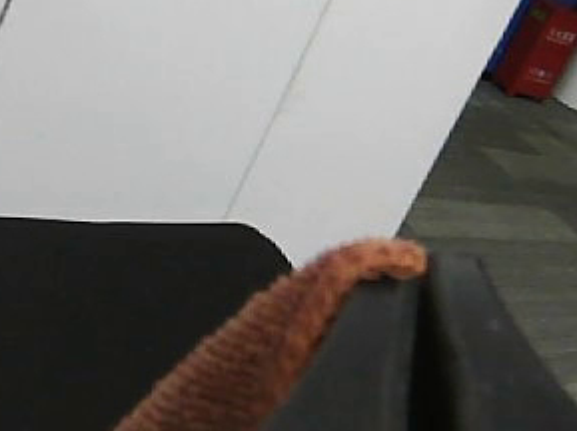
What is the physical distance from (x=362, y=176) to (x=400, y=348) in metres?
1.299

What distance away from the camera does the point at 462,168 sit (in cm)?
346.0

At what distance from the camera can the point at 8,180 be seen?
1.112 metres

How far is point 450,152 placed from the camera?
356.5 cm

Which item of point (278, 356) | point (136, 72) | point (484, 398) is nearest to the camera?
point (484, 398)

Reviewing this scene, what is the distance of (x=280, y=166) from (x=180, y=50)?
25.7cm

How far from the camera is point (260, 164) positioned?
1275 millimetres

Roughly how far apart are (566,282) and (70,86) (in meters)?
2.289

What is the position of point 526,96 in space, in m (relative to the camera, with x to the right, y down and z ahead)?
(1.090, -0.536, 4.439)

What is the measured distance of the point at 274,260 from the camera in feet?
4.261

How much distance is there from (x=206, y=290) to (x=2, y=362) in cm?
27.3

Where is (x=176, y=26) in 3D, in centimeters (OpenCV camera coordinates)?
(-12.2, -20.3, 107.2)

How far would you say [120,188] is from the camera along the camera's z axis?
119.2 cm

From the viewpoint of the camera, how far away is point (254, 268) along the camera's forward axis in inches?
50.03

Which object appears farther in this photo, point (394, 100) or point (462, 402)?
point (394, 100)

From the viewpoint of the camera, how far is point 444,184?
3.285 m

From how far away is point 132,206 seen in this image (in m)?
1.219

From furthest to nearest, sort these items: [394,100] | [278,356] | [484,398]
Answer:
[394,100] → [278,356] → [484,398]

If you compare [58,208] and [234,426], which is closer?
[234,426]

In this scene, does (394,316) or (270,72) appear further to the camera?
(270,72)

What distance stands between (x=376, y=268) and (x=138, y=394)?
36.24 inches

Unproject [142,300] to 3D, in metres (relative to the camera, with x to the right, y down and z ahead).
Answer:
(-0.155, 0.089, 1.129)

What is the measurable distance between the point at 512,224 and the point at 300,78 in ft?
7.123
